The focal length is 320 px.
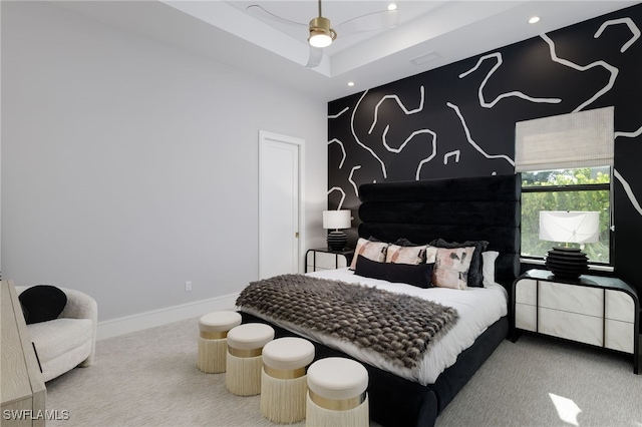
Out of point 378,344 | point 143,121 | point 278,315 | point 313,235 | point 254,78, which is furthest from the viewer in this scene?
point 313,235

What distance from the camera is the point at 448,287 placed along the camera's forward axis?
9.78 ft

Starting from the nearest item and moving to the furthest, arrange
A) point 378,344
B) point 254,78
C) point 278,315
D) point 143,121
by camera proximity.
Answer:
point 378,344
point 278,315
point 143,121
point 254,78

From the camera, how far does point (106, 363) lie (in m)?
2.58

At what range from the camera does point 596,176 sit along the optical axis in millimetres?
3105

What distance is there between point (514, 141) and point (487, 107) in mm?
505

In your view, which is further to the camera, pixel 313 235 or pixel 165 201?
pixel 313 235

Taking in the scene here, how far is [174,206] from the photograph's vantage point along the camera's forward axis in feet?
11.8

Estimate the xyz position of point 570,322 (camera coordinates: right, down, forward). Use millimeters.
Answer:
(2111, 922, 2752)

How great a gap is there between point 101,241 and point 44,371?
4.20 feet

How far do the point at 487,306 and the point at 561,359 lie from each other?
0.77 m

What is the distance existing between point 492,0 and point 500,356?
10.5ft

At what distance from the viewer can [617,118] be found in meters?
2.94

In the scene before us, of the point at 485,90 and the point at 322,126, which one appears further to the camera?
the point at 322,126

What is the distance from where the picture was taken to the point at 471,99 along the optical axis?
3795 millimetres

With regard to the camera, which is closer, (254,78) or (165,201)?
(165,201)

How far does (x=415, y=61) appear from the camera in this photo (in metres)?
3.90

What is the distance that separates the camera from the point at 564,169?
3.26m

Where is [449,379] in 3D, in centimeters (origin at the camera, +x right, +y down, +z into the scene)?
(77, 100, 195)

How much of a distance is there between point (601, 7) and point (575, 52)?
38 cm

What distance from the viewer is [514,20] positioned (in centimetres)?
308

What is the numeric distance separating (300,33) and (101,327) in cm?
375

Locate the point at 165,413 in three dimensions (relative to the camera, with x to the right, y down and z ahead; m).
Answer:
(-0.94, 1.20, 1.96)
